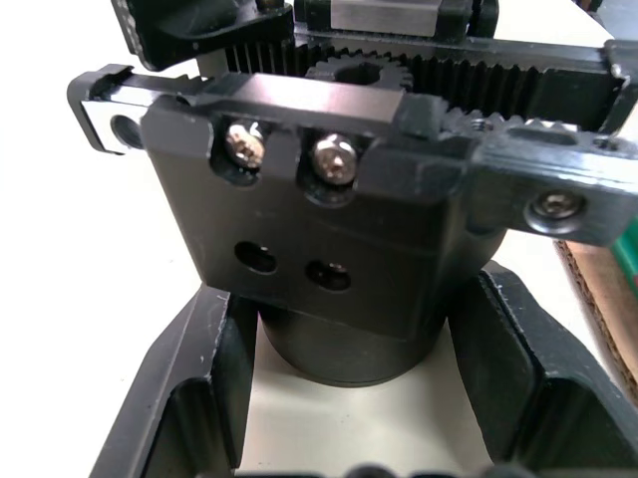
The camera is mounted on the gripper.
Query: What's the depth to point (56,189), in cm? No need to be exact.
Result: approx. 13 cm
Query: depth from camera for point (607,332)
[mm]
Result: approx. 92 mm
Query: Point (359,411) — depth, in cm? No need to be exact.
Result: approx. 8 cm
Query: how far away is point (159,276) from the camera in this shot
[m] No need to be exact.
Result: approx. 0.11 m
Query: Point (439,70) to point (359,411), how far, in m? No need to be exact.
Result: approx. 0.07 m
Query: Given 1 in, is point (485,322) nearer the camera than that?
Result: nope
